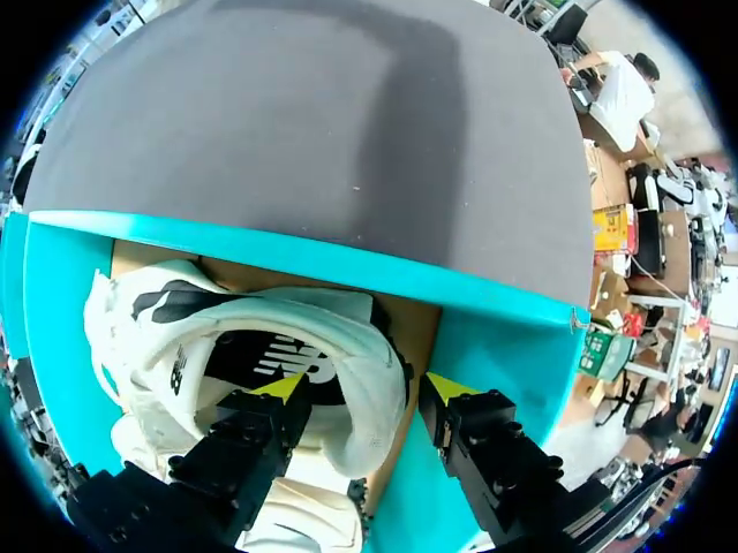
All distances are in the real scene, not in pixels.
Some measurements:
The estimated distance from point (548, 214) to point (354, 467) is 29.2 cm.
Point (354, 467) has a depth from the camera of 7.9 cm.
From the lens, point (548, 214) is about 21.3 cm away.
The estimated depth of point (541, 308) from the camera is 6.0 cm.
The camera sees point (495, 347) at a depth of 11.4 cm.
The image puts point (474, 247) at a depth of 20.4 cm.
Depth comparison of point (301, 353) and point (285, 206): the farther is point (285, 206).
